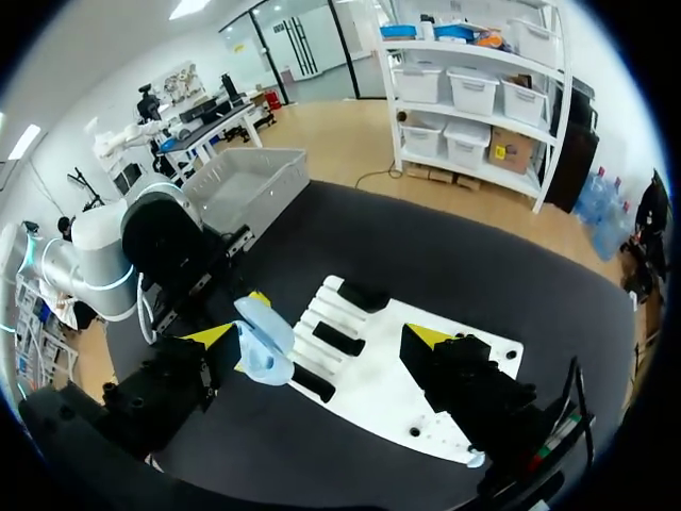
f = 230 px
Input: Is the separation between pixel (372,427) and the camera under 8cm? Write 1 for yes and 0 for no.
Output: 0
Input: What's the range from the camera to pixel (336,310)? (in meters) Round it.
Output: Pixel (336,310) lies at roughly 0.29m from the camera.
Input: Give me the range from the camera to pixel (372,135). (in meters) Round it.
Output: The estimated depth of pixel (372,135) from the camera is 2.08m.
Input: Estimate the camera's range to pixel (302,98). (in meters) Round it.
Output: Pixel (302,98) is at a depth of 3.44m.
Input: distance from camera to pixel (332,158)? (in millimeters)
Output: From the lens, pixel (332,158) is about 1976mm away.
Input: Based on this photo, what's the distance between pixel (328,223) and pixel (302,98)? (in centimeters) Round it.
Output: Measured in 3D, the distance from pixel (328,223) to pixel (302,98) is 409cm.
